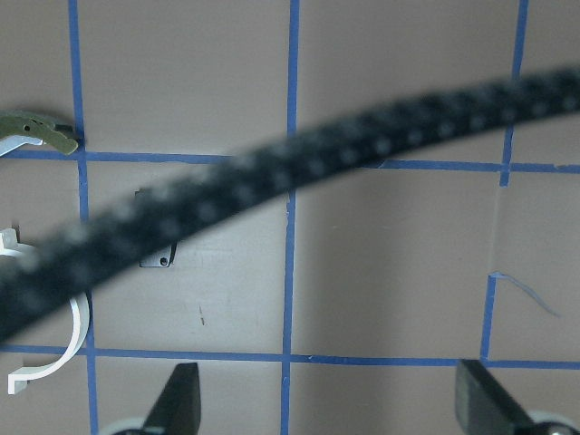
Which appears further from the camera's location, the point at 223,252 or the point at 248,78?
the point at 223,252

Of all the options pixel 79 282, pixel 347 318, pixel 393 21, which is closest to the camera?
pixel 79 282

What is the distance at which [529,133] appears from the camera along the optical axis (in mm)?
471

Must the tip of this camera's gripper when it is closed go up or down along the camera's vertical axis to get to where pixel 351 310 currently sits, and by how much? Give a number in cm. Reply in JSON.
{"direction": "down", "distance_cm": 5.2}

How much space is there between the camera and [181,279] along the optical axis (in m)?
0.502

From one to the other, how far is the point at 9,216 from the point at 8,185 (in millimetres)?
36

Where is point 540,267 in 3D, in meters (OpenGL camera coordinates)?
(0.293, -0.057, -0.496)

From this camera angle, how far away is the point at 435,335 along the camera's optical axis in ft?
1.674

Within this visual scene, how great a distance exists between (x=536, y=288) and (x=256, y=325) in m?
0.338

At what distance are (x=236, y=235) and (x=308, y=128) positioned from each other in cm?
14.8

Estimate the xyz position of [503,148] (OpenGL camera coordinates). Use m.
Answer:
(0.238, 0.080, -0.474)

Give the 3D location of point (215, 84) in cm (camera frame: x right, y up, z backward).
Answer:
(-8.6, 14.9, -46.6)

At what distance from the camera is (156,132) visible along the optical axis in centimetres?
47.5

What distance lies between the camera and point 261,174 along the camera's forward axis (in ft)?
0.523

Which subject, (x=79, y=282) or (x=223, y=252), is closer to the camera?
(x=79, y=282)

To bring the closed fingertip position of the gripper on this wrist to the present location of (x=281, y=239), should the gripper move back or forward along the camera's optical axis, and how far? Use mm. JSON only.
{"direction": "forward", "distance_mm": 333}

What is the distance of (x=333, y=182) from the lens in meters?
0.482

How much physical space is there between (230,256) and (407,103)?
26.7 cm

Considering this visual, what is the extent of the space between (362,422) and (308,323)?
5.83 inches

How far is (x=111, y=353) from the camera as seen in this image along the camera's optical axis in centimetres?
51.7

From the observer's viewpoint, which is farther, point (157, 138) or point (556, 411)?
point (556, 411)

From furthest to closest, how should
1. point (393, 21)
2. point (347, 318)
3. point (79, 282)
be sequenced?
1. point (347, 318)
2. point (393, 21)
3. point (79, 282)

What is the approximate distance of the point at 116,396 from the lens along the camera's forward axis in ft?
1.729

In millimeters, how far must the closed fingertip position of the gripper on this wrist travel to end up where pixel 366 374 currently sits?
391

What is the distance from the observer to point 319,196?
48.4 cm

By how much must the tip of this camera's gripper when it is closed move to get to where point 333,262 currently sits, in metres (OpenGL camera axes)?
(0.036, 0.006, -0.337)

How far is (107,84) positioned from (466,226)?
43.8cm
